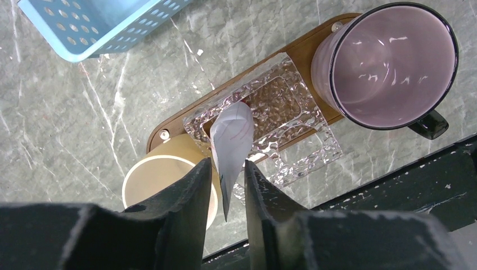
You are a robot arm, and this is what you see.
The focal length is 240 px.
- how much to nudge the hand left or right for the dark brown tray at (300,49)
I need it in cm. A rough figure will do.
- right: 7 centimeters
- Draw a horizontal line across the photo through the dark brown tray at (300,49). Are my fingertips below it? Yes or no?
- yes
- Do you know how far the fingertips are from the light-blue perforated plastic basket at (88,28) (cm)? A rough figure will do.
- about 23 centimeters
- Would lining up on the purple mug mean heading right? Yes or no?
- yes
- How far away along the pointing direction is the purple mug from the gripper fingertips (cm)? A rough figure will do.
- about 13 centimeters
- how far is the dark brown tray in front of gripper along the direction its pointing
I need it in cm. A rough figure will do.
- about 15 centimeters
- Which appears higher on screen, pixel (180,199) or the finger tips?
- the finger tips
